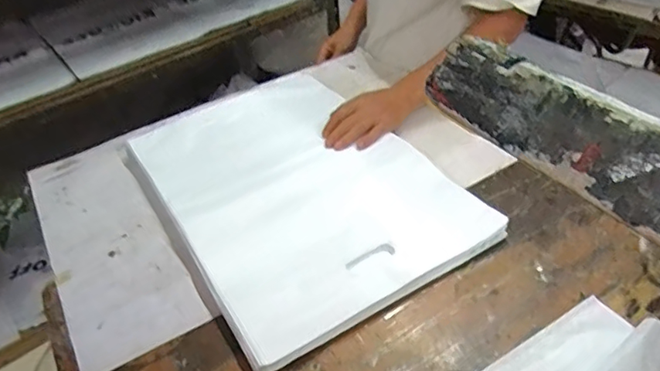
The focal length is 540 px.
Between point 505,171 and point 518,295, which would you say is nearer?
point 518,295

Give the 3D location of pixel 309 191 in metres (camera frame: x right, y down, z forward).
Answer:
(-0.029, 0.008, 0.752)

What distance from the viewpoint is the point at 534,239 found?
0.70 metres

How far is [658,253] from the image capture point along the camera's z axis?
26.31 inches

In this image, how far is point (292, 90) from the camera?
95.4 centimetres

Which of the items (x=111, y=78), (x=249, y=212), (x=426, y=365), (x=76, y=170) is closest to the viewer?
(x=426, y=365)

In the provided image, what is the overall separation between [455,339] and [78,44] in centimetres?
139.7

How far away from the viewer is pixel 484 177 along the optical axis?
2.663 ft

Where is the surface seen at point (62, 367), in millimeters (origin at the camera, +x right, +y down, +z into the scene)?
(-303, 206, 598)

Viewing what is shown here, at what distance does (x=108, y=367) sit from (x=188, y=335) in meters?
0.09

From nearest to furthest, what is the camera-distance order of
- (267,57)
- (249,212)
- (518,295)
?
(518,295) → (249,212) → (267,57)

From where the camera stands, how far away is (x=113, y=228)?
2.443 feet

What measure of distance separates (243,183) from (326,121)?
0.605 ft

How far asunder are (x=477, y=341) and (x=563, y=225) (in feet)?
0.73

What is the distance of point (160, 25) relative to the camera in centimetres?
173.2

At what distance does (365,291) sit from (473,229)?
0.16 meters

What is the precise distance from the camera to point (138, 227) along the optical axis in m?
0.74

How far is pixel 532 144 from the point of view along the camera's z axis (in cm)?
20.9

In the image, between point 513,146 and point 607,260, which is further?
point 607,260

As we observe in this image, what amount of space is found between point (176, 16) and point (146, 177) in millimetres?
1125

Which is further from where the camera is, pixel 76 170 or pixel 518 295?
pixel 76 170

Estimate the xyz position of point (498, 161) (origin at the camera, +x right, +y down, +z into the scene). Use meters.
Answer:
(0.252, -0.035, 0.811)

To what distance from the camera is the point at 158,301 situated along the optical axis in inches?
25.91
